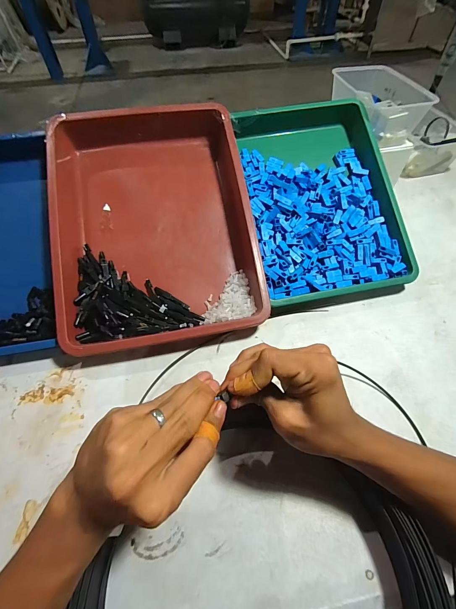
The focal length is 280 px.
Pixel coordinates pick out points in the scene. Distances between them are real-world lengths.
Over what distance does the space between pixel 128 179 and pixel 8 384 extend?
33.5cm

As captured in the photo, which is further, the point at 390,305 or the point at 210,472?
the point at 390,305

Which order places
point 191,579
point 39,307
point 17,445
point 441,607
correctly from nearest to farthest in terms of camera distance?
point 441,607
point 191,579
point 17,445
point 39,307

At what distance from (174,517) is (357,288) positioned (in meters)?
0.36

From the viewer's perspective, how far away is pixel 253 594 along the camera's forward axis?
243mm

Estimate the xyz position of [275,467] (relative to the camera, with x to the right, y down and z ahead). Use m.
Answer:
(0.051, 0.174, 0.301)

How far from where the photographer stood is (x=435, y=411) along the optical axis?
1.087 feet

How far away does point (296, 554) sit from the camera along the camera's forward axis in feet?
0.85

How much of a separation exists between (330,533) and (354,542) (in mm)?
22

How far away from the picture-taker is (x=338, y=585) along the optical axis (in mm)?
246

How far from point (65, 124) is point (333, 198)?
416mm

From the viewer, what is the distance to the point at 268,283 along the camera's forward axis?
0.40 m

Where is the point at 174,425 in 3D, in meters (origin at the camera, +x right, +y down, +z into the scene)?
(-0.037, 0.084, 0.195)

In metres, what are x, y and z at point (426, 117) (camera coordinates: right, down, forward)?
(0.442, -0.416, 0.627)

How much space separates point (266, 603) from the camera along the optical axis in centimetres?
24.0

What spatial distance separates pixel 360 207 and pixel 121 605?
21.65 inches

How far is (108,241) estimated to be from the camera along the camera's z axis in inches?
16.53

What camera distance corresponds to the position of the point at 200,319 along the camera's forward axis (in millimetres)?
398

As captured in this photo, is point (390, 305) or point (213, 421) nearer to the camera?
point (213, 421)

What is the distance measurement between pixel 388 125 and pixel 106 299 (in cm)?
55.6

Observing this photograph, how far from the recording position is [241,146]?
47.4cm

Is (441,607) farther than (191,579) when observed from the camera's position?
No

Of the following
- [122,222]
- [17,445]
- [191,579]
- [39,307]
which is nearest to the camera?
[191,579]
